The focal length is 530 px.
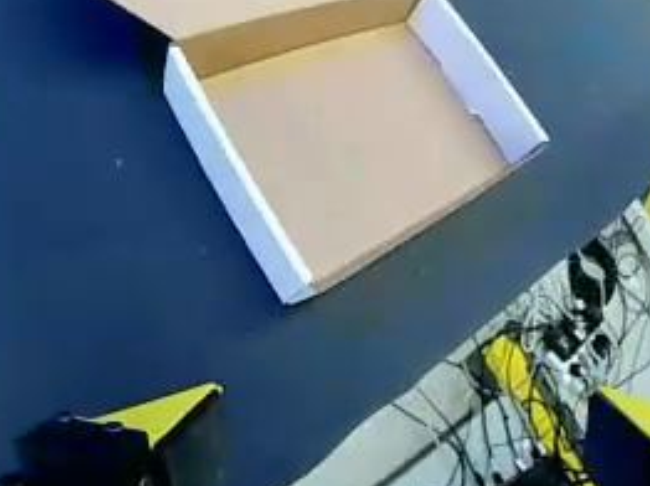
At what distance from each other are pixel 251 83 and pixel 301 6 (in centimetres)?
5.4

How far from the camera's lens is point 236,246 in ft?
0.883

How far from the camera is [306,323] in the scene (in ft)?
0.885

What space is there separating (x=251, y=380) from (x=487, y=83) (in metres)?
0.239

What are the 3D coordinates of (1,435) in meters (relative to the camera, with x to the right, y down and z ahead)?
(-0.155, 0.091, 0.200)

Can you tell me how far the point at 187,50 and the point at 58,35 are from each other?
0.293 ft

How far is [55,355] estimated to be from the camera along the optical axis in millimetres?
222

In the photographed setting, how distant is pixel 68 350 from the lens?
22.5 centimetres

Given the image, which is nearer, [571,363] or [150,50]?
[150,50]

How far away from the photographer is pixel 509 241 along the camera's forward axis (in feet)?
1.091

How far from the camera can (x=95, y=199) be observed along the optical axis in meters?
0.250

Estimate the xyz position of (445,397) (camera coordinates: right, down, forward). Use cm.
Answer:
(25.0, 33.8, 107.4)

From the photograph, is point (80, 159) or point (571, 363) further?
point (571, 363)

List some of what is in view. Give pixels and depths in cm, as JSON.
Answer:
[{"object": "box", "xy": [333, 97], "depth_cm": 31.5}]

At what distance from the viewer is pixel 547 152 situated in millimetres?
372

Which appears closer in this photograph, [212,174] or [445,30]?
[212,174]

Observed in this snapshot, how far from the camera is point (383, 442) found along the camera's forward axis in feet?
3.312

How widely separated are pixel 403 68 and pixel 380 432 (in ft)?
2.769
